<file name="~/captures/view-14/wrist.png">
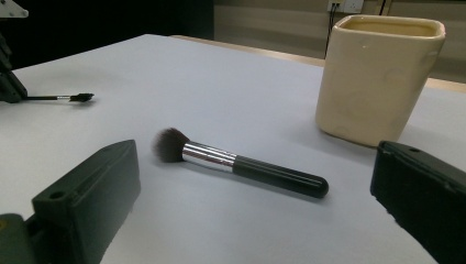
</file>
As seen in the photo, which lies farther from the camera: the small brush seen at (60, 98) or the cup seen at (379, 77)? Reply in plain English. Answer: Of the small brush seen at (60, 98) and the cup seen at (379, 77), the one sitting further away is the small brush.
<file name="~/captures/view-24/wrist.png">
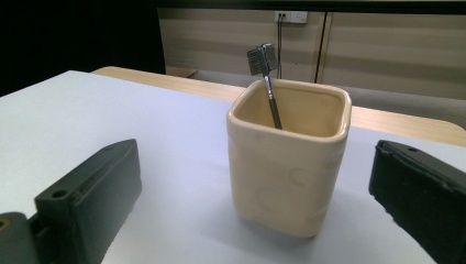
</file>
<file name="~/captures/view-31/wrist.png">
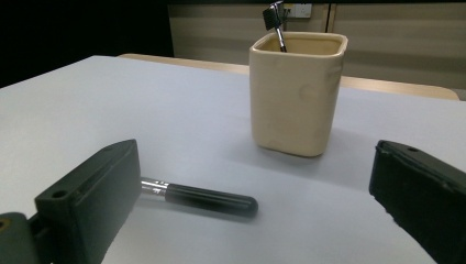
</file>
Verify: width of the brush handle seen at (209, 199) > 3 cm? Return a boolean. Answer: False
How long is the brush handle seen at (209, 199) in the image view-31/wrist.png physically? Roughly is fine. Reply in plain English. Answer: Tip to tip, the brush handle seen at (209, 199) in the image view-31/wrist.png measures about 8 cm.
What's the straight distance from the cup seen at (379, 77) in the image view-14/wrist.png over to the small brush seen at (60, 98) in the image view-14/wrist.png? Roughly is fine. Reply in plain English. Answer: Between the cup seen at (379, 77) in the image view-14/wrist.png and the small brush seen at (60, 98) in the image view-14/wrist.png, the distance is 40 cm.
